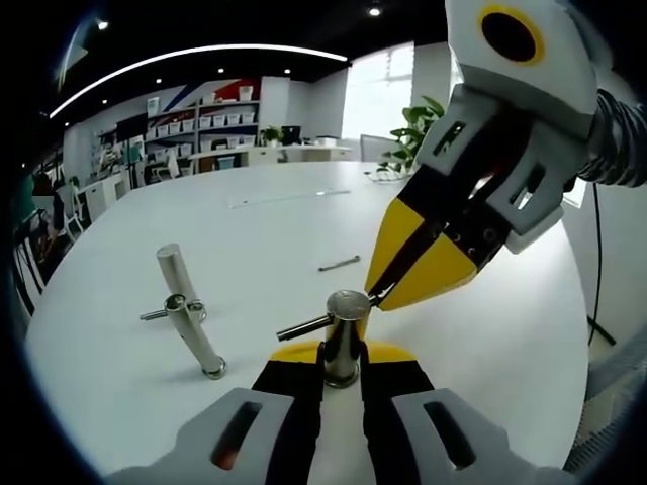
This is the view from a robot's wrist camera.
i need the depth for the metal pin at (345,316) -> about 8.9 cm
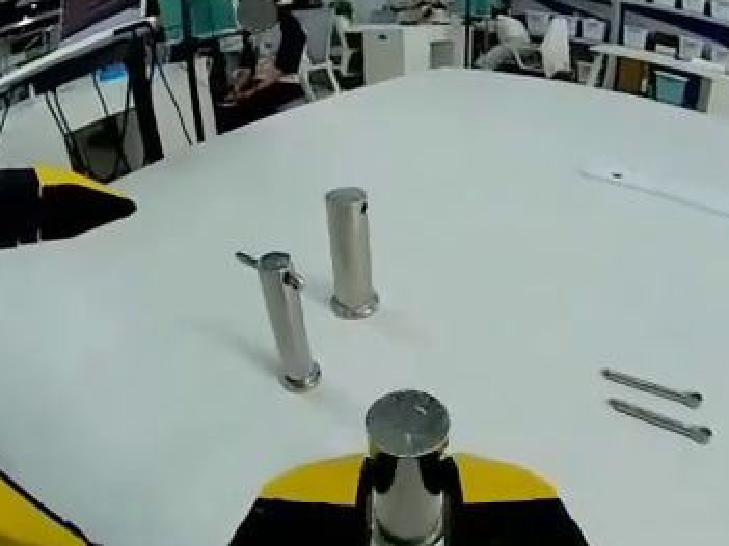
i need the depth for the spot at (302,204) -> about 34.5 cm
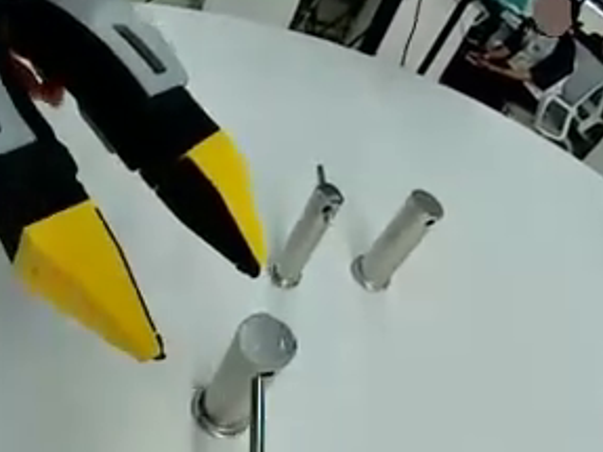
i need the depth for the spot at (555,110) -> about 212.0 cm
